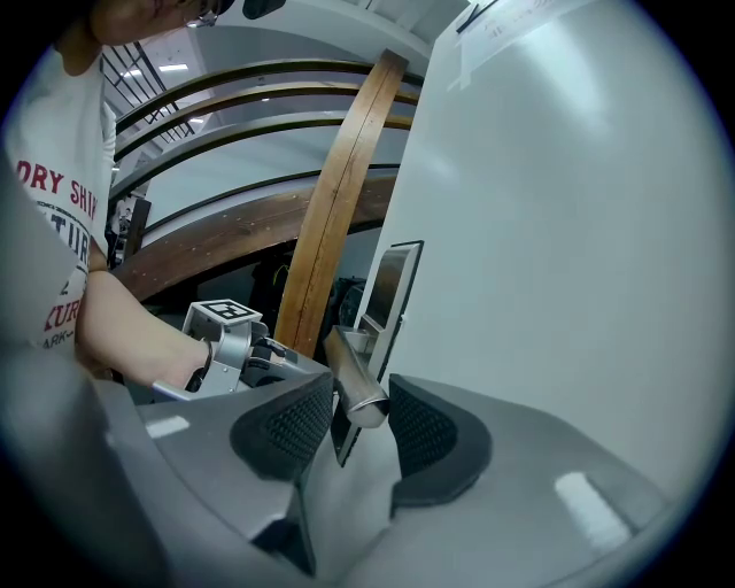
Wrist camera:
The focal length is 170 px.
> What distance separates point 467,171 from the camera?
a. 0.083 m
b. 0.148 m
b.
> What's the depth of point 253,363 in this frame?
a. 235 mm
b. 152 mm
b.
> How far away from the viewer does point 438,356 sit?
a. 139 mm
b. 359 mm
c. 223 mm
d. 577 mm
a.
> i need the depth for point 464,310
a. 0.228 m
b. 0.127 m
b.
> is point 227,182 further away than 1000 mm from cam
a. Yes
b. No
a.
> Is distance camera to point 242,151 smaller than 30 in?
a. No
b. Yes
a.
